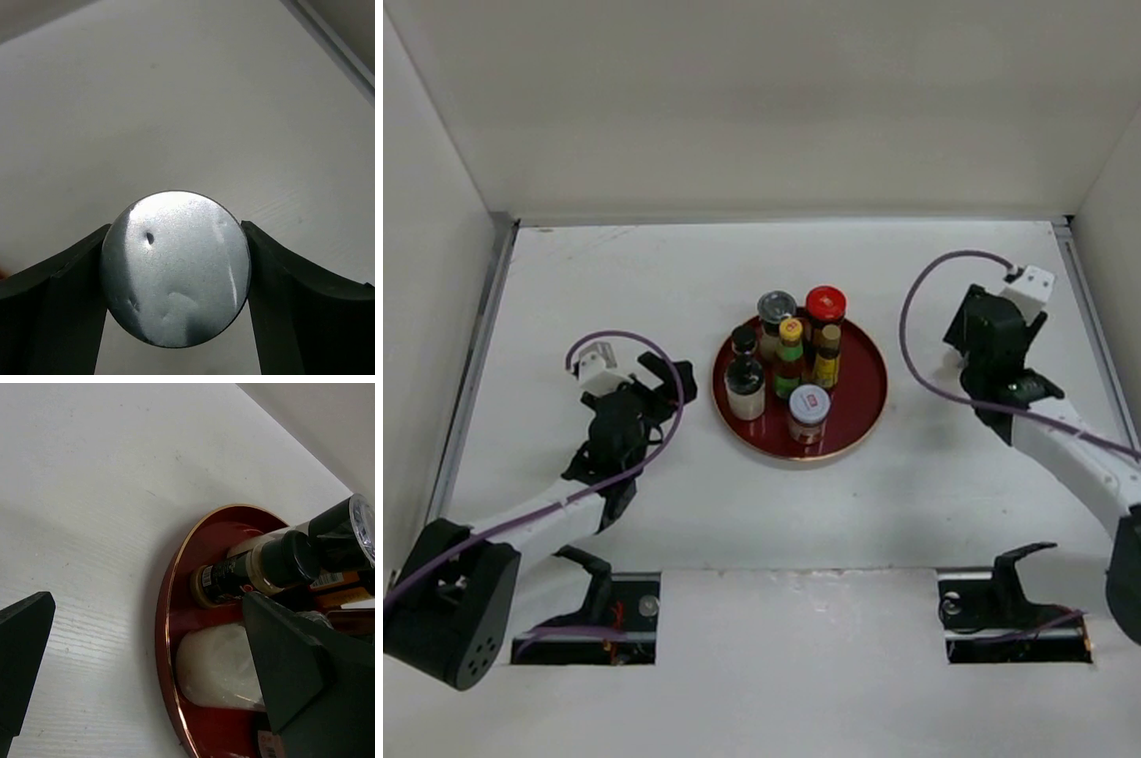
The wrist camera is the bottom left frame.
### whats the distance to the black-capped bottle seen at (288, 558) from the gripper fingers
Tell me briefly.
0.120 m away.

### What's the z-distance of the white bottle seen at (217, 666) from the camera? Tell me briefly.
The camera is 0.231 m from the white bottle seen at (217, 666).

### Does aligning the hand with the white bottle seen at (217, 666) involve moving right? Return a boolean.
true

